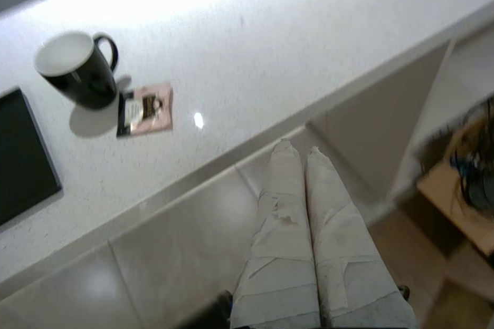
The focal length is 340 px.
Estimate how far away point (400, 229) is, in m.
1.284
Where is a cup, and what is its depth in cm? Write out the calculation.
Position in the image: (71, 63)
Opposite edges: (75, 102), (77, 31)
Size in the image = sqrt((77 - 75)^2 + (102 - 31)^2) = 71 px
Real size: about 9.9 cm
Depth = focal length * real size / size in the image = 340 * 9.9 / 71 = 47.4 cm
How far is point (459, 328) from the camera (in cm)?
113.8
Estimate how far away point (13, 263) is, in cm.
43.4
